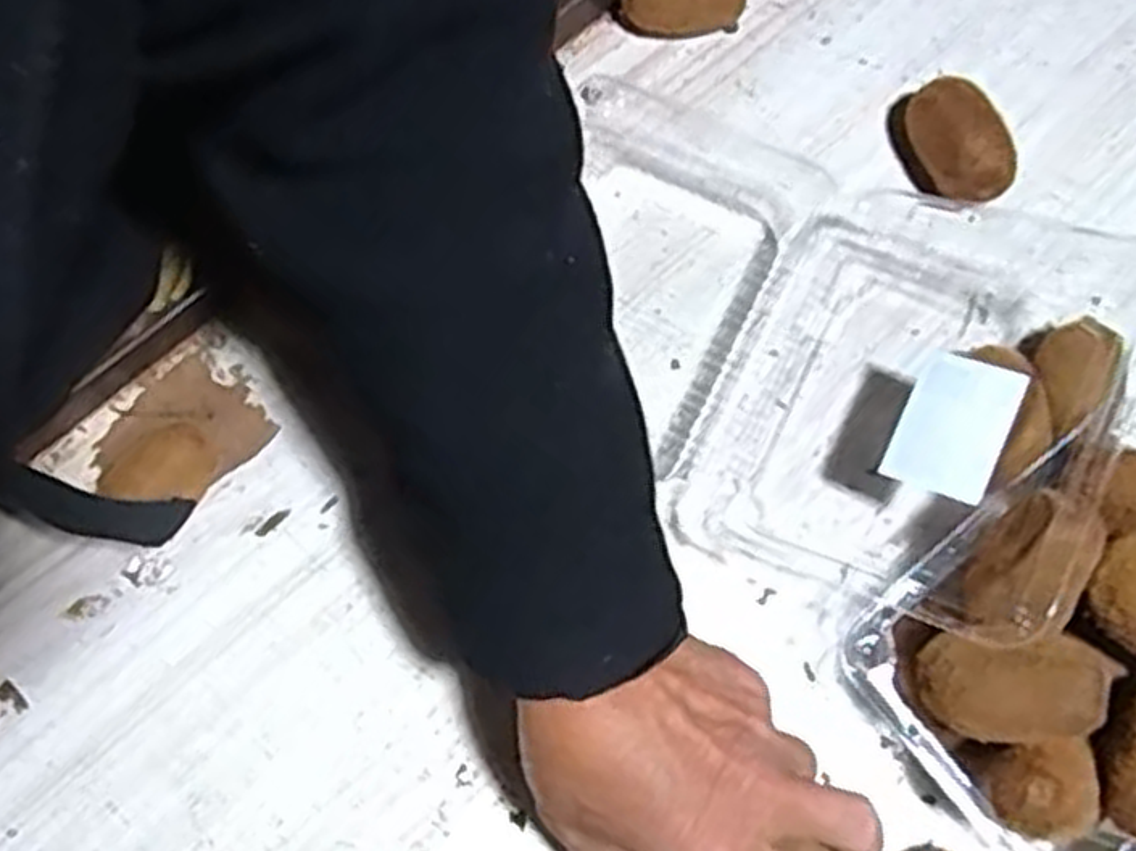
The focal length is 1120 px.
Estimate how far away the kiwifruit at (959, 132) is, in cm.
54.8
